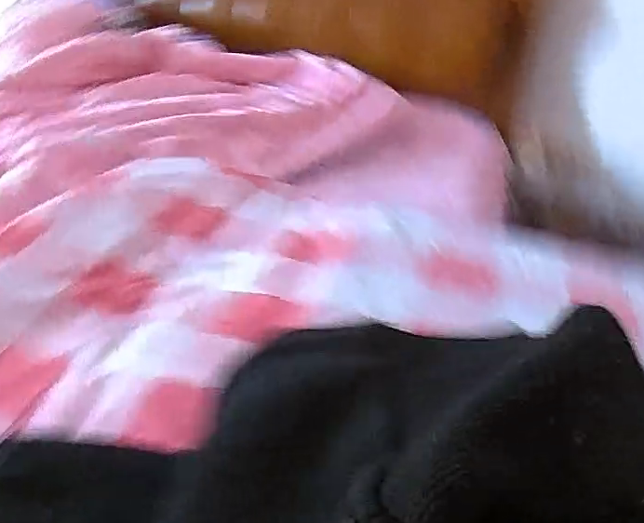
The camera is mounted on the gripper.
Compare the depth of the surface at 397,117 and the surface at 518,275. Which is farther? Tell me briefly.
the surface at 397,117

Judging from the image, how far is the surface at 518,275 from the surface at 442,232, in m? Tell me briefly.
About 0.082 meters, straight-line.

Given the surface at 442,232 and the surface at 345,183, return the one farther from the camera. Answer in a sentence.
The farther one is the surface at 345,183.

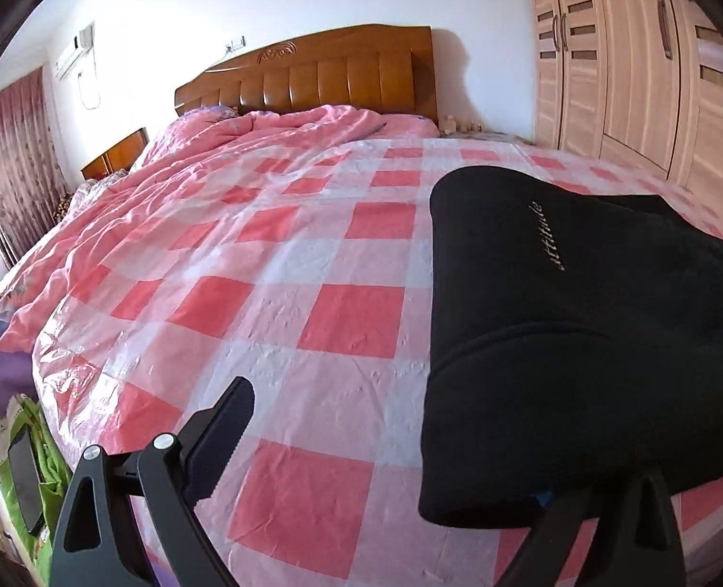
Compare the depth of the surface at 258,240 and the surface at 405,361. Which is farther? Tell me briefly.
the surface at 258,240

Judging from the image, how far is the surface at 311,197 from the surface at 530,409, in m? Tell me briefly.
About 0.303 meters, straight-line.

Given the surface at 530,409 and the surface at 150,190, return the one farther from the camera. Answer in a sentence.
The farther one is the surface at 150,190.

